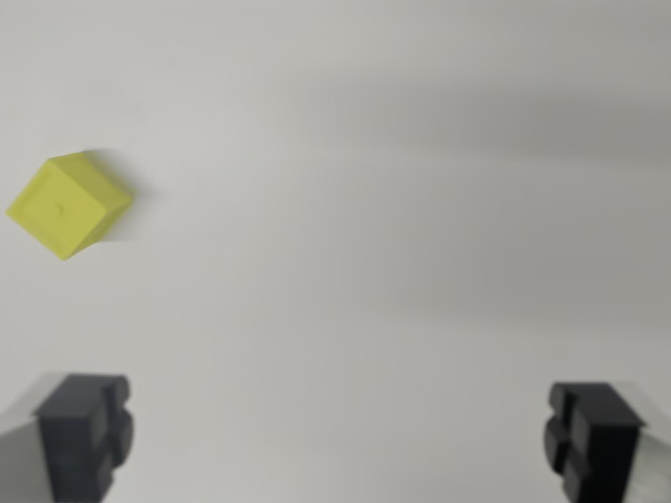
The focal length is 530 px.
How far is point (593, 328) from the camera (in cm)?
47.5
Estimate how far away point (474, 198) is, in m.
0.44
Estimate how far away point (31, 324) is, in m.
0.46
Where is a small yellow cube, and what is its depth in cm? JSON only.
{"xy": [68, 204], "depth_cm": 38.4}
